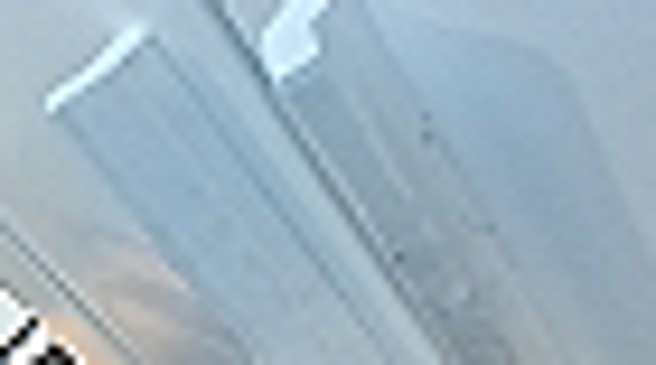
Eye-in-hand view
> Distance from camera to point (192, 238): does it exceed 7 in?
Yes.
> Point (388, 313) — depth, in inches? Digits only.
9.7
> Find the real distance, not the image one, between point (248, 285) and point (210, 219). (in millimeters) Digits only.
24
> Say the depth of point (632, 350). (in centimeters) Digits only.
20.3
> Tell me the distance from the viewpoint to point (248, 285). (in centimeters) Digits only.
23.9
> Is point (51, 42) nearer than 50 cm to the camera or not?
Yes.
